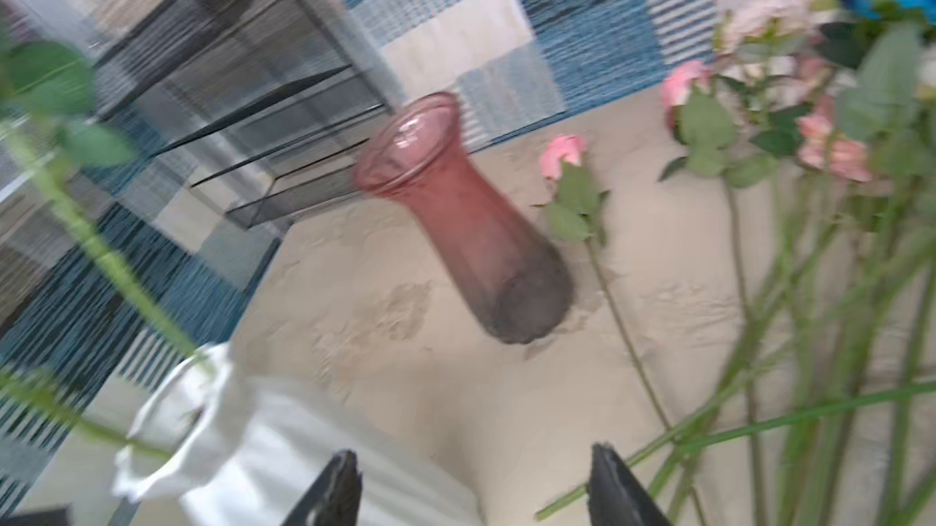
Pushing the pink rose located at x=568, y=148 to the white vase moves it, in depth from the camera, closer
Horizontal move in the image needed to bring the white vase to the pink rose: right.
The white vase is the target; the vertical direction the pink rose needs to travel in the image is down.
